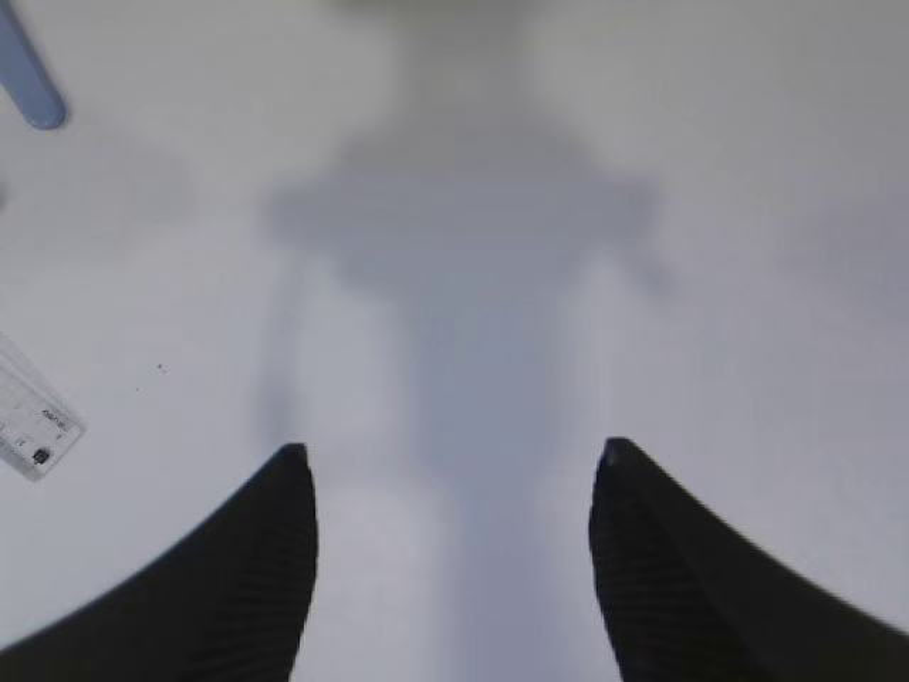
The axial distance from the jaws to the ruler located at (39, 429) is 149 millimeters.
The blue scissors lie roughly 272 millimeters from the fingertips.
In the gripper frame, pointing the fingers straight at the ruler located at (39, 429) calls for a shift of 167 millimeters left and 90 millimeters down.
